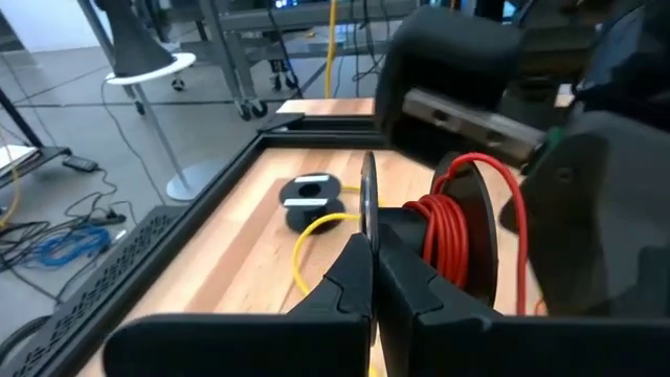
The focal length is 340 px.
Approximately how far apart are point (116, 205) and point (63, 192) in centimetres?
51.2

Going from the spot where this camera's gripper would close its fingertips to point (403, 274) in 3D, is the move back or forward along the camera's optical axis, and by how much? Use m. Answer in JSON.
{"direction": "back", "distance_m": 0.035}

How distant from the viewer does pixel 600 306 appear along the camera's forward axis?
8.1 centimetres

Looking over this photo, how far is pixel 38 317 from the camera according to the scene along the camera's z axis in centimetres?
127.5

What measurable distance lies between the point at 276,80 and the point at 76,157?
1.546 meters

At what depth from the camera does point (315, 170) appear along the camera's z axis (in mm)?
457

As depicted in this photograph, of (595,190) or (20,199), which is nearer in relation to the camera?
(595,190)

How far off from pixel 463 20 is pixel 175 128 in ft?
9.250

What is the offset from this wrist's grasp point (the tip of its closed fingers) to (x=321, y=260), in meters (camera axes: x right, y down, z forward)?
(-0.025, 0.047, 0.218)

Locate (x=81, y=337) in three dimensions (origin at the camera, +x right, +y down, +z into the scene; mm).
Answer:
(-207, 118, 270)

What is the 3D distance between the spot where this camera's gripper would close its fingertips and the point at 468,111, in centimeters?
6.0

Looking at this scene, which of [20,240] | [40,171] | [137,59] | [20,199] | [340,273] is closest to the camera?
[340,273]

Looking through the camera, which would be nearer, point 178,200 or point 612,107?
point 612,107

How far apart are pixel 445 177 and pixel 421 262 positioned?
0.058 metres

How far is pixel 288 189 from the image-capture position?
1.220ft

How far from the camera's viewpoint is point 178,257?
358mm

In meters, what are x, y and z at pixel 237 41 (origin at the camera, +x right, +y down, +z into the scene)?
(-0.665, -0.995, 2.231)

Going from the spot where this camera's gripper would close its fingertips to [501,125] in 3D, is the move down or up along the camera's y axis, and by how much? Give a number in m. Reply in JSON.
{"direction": "up", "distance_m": 0.042}

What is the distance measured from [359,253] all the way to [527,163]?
0.237 feet

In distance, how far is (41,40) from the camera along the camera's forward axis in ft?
14.445

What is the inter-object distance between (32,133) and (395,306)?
9.817 ft

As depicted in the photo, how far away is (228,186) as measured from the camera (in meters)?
0.443

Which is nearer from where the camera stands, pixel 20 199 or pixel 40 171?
pixel 20 199

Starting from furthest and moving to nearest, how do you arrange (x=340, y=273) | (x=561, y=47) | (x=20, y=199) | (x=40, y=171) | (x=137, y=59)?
(x=40, y=171)
(x=20, y=199)
(x=137, y=59)
(x=561, y=47)
(x=340, y=273)

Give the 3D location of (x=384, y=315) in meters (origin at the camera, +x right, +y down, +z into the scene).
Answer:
(0.011, 0.030, 0.081)

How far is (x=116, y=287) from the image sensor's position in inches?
12.17

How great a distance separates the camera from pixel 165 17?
9.507ft
